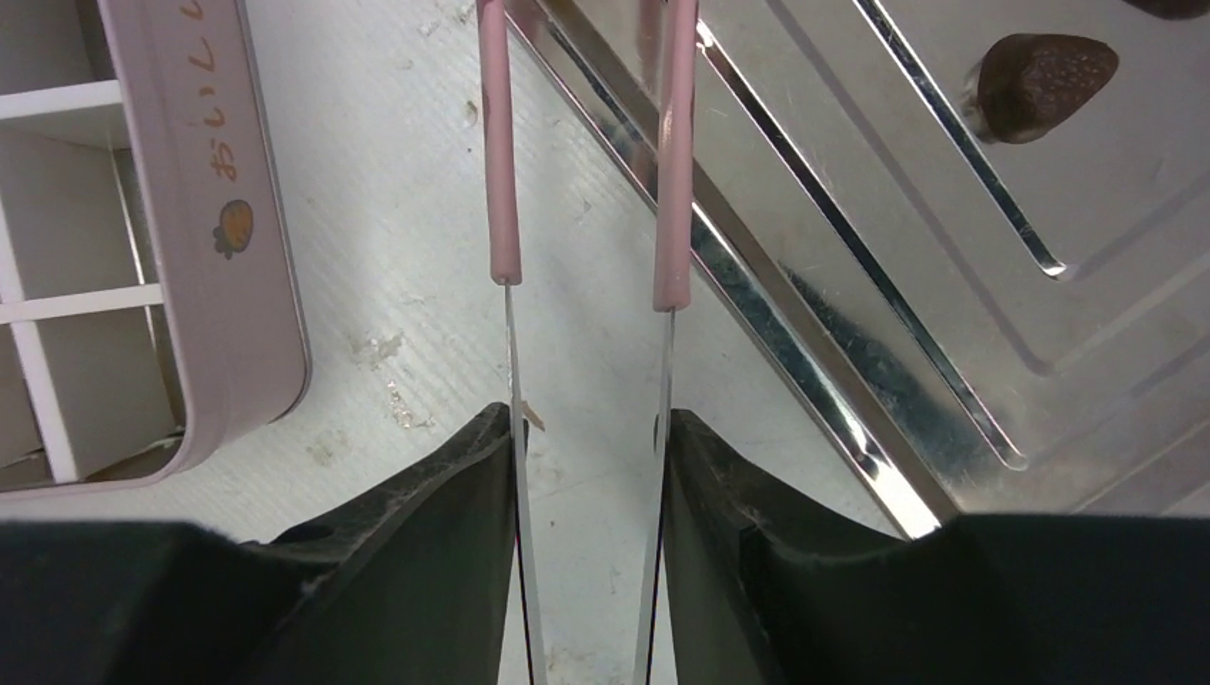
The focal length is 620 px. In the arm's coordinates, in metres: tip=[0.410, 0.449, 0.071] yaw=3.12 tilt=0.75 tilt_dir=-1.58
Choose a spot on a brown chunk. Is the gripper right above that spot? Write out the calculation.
Brown chunk: pixel (1043, 72)
Going straight down, the gripper lands at: (592, 377)
Offset right in the image: about 0.125 m
Offset up in the image: about 0.090 m
Image right, in the arm's axes = (cos(yaw), sin(yaw)) = (cos(3.12), sin(3.12)) = (-1.000, 0.022)
Image up, in the arm's axes = (-sin(yaw), cos(yaw)) = (-0.022, -1.000)
Move = offset right * image right + offset up * image up = 0.125 * (-1.000, 0.022) + 0.090 * (-0.022, -1.000) = (-0.127, -0.087) m
Target = tip + move = (0.410, 0.449) + (-0.127, -0.087) = (0.283, 0.362) m
Length of the move = sqrt((-0.127)^2 + (-0.087)^2) = 0.154 m
Lined up (within 0.02 m)? 0.154 >= 0.02, so no
